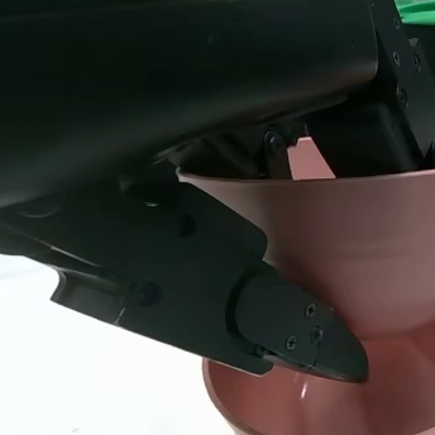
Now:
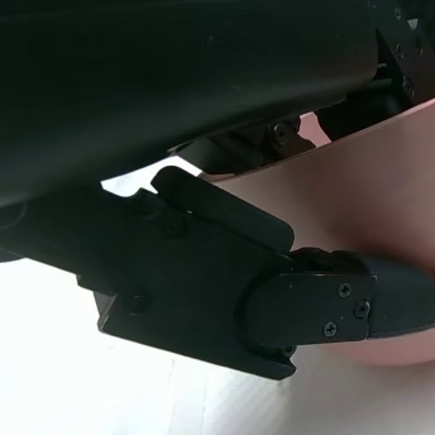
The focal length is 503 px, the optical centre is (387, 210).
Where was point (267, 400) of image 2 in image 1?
out of view
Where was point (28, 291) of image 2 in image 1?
out of view
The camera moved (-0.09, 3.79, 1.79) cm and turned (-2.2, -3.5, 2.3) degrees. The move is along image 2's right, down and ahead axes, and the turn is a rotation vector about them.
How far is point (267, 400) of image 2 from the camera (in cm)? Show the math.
In image 1: out of view, so can't triangulate
Depth ≈ 18.7 cm
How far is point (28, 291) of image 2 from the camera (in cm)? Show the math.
In image 1: out of view, so can't triangulate
Depth ≈ 29.2 cm
